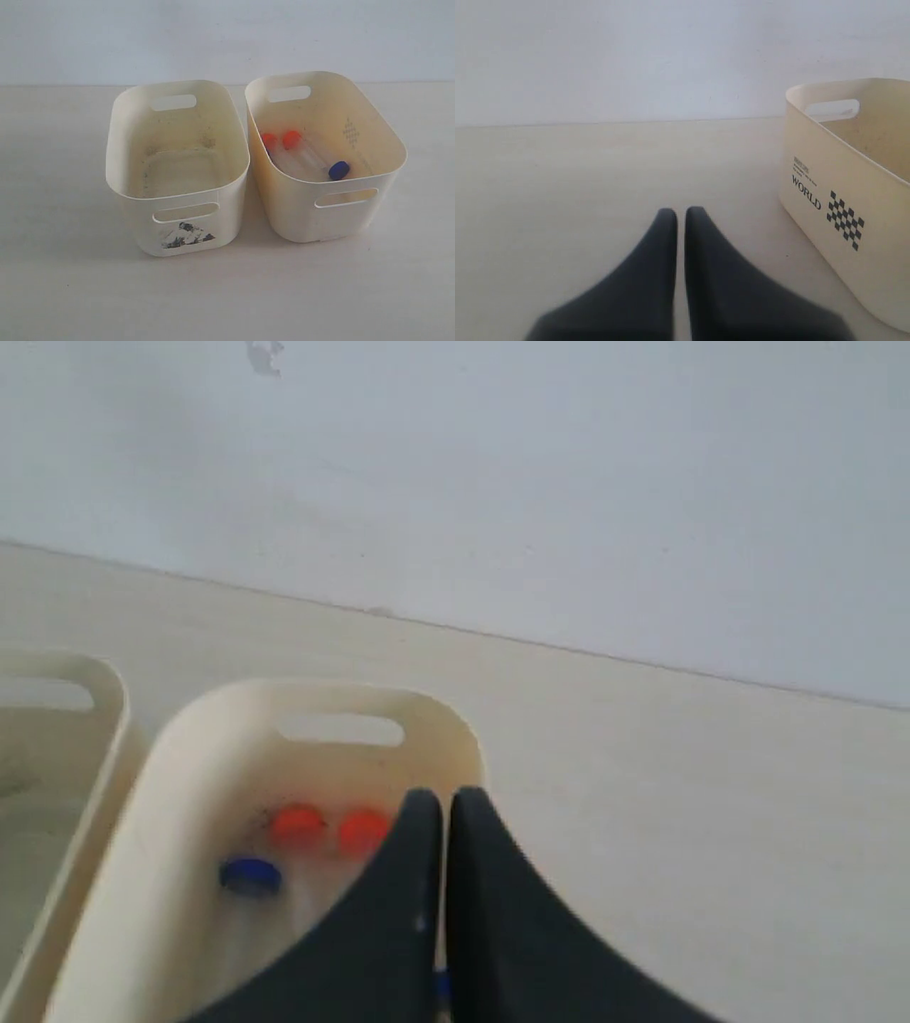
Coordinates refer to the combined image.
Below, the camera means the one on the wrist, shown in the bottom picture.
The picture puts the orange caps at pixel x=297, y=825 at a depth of 0.481 meters.
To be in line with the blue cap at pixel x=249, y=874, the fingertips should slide 0.126 meters to the left.
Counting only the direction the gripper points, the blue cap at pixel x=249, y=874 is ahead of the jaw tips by 0.273 meters.
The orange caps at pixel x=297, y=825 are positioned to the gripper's left.
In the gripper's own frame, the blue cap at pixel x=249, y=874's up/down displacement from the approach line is 0.218 meters down.
